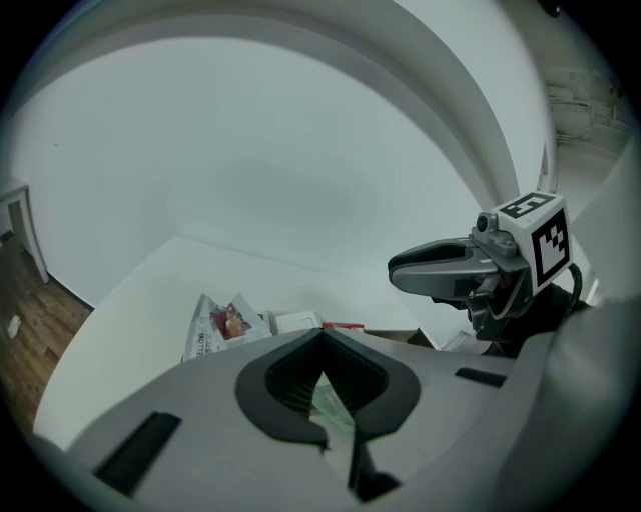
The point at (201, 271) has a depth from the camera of 282 mm.
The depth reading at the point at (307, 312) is 192 mm.
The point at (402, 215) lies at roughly 477 mm from the camera.
